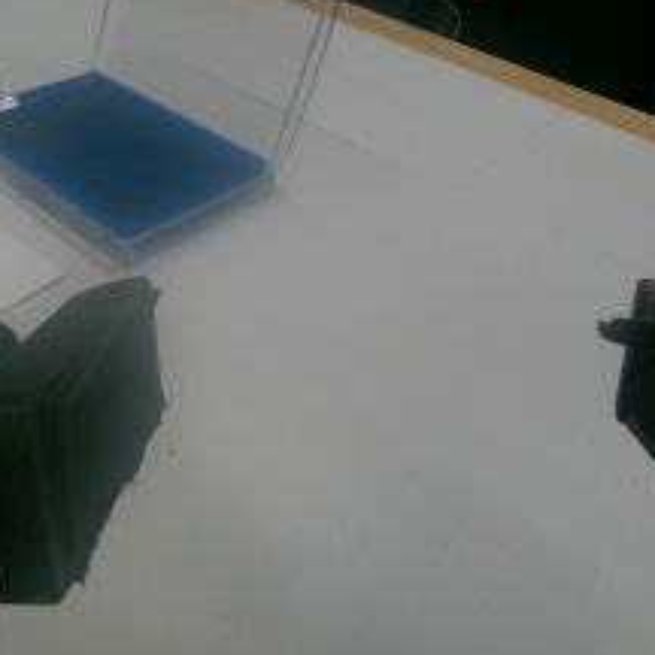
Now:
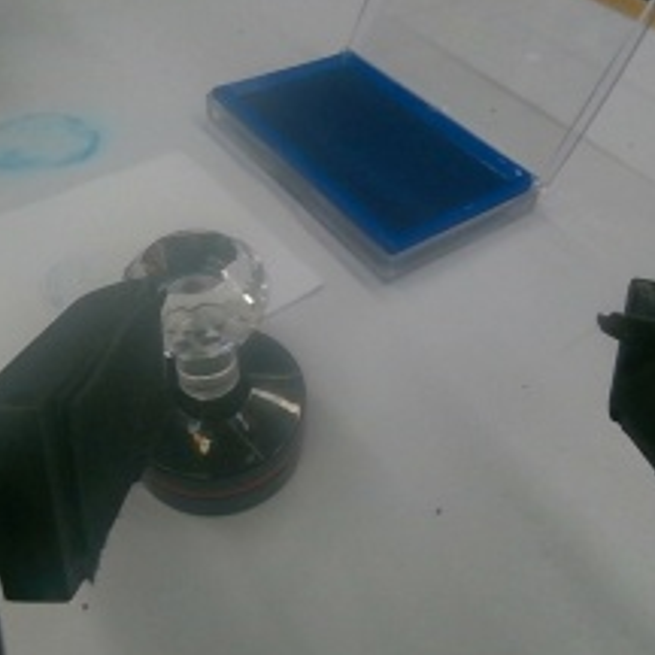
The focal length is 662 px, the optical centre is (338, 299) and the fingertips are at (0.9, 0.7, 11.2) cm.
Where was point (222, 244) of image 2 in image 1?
out of view
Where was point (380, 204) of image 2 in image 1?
[116, 198]
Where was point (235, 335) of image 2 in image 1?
out of view
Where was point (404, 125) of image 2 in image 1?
[144, 129]
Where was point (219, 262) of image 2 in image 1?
out of view
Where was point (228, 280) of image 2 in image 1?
out of view
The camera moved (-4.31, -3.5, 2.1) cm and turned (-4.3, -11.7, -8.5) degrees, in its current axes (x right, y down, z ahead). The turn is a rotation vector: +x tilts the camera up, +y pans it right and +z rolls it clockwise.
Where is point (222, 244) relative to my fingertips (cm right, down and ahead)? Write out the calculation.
Same point in image 1: out of view, so can't triangulate
Depth ≈ 15.8 cm
Right of the camera = (x - centre x) × depth / focal length = (222 - 338) × 15.8 / 662 = -2.8 cm
Down from the camera = (y - centre y) × depth / focal length = (244 - 299) × 15.8 / 662 = -1.3 cm
Offset = (right, down, depth) - fingertips = (-2.8, -1.3, 15.8) - (0.9, 0.7, 11.2) = (-3.7, -2.0, 4.6) cm
Between the fingers? no
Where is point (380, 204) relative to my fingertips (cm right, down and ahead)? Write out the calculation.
Same point in image 1: (116, 198)
Lens distortion: small
Without the rotation = (116, 198) rotated by (4.3, 11.7, 8.5) degrees = (276, 131)
Disparity in x = 276 - 380 = -104 px
Pixels from centre = 276 - 338 = -62 px
Depth = (focal length × move right - pixels from centre × move ahead) / disparity = (662 × (-4.31) - (-62) × 2.1) / (-104) = (-2853.22 - (-130.2)) / (-104) = -2723.02 / (-104) = 26.2 cm
Right of the camera = (x - centre x) × depth / focal length = (380 - 338) × 26.2 / 662 = 1.7 cm
Down from the camera = (y - centre y) × depth / focal length = (204 - 299) × 26.2 / 662 = -3.8 cm
Offset = (right, down, depth) - fingertips = (1.7, -3.8, 26.2) - (0.9, 0.7, 11.2) = (0.8, -4.5, 15.0) cm
Between the fingers? no
